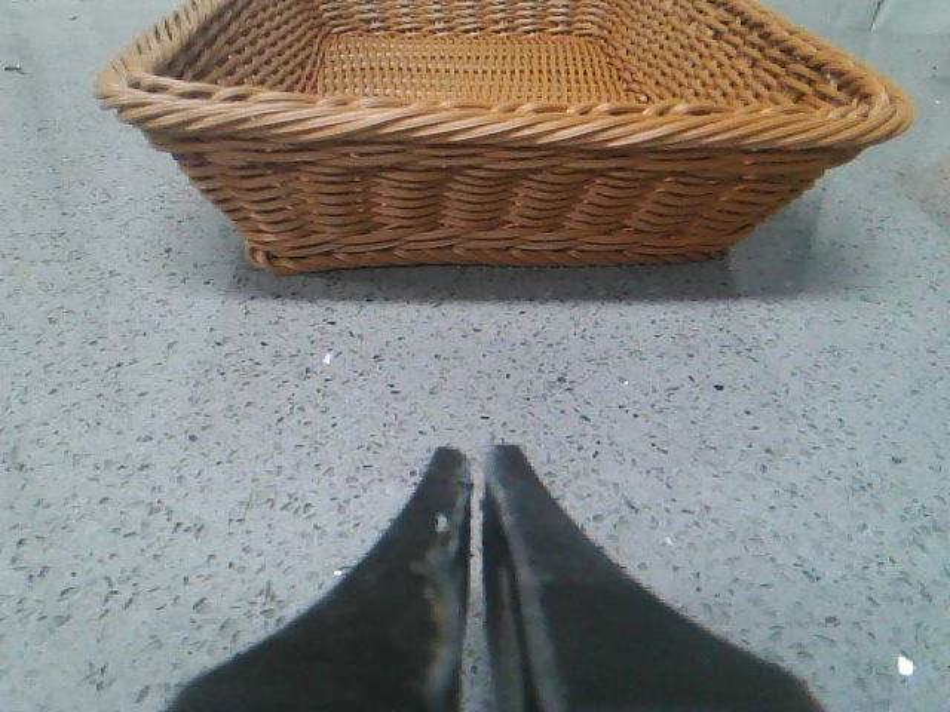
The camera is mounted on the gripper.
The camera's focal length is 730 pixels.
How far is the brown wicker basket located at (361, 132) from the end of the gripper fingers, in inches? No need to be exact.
5in
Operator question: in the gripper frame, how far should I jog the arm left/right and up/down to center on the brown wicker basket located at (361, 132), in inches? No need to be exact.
left 1in, up 2in
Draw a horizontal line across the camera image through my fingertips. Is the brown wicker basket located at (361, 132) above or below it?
above
